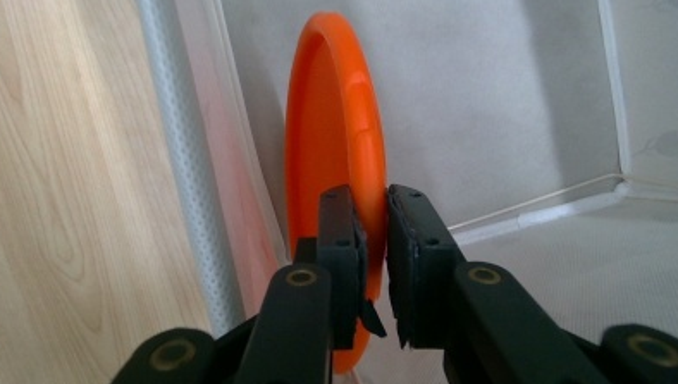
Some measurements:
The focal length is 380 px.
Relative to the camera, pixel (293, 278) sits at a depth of 2.9 inches.
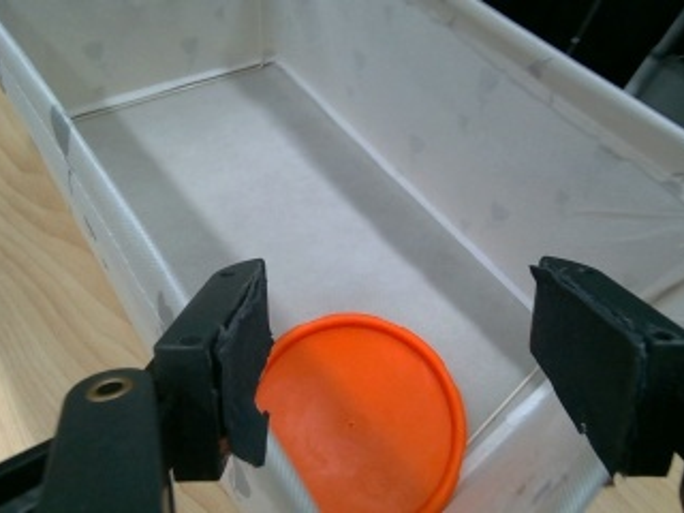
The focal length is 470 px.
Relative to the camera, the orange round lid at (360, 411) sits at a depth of 11.9 inches.
